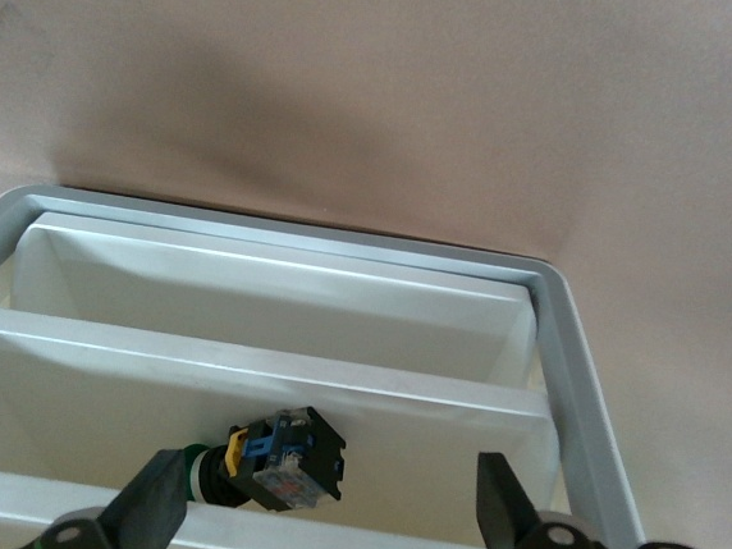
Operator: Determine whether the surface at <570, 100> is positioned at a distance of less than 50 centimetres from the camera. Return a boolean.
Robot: true
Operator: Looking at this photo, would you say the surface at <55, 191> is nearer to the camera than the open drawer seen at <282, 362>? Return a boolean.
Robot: false
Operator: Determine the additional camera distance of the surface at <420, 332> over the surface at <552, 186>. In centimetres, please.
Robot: 3.9
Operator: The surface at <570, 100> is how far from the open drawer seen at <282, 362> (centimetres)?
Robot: 15.6
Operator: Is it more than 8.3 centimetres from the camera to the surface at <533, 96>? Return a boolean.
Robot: true
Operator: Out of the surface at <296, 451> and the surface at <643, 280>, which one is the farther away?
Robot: surface at <643, 280>
